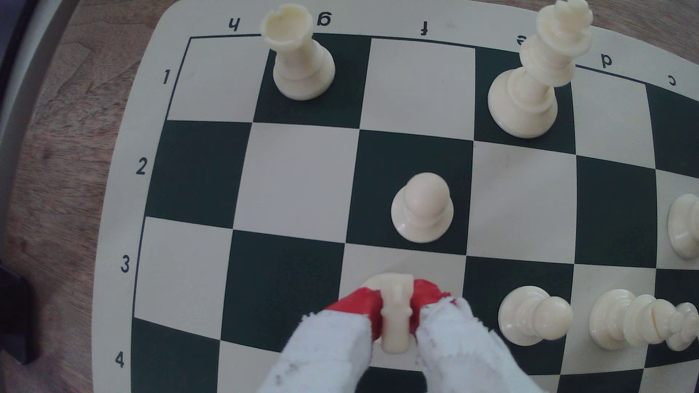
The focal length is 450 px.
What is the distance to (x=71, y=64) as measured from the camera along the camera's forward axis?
0.545 feet

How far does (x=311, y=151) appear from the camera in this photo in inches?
5.70

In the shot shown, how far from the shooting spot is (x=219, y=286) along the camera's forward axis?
0.14 m

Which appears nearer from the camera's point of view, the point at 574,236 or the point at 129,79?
the point at 574,236

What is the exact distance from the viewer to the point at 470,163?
14.0cm

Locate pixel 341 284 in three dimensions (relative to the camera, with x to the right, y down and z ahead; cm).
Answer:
(-0.8, 2.4, 13.6)

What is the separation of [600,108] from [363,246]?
9.9 centimetres

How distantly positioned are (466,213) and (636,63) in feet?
0.33

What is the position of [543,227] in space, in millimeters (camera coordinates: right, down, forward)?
(56, 7, 135)

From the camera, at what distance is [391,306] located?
106 millimetres

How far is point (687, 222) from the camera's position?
120 mm

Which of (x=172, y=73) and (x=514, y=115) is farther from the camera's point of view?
(x=172, y=73)

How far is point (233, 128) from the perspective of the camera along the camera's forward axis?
14.9 centimetres

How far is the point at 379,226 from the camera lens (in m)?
0.14

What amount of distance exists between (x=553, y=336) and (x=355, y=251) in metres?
0.07

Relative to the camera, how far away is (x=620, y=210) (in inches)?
5.26

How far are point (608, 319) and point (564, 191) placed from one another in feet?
0.15

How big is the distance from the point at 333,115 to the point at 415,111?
2.7 centimetres

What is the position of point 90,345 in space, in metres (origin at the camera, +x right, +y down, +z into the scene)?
(-0.111, 0.056, 0.138)

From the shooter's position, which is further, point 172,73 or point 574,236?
point 172,73

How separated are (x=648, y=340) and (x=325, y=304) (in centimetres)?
9.9
